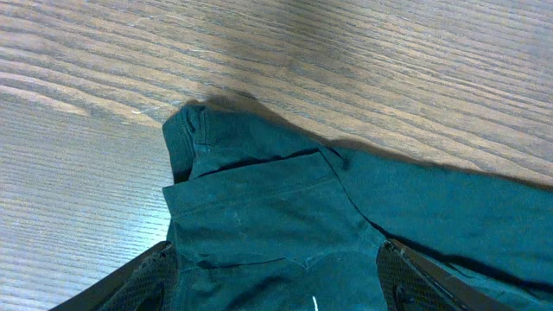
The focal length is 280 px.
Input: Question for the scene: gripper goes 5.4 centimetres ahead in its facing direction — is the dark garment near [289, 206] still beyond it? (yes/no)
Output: Yes
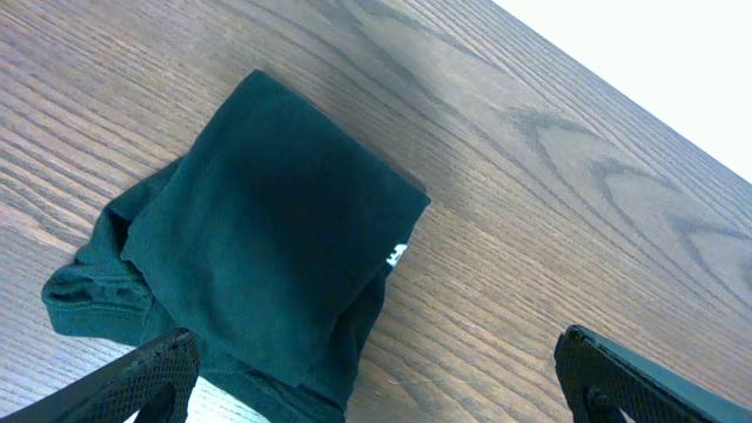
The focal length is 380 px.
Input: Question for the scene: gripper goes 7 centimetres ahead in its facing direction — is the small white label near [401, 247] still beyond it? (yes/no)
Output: Yes
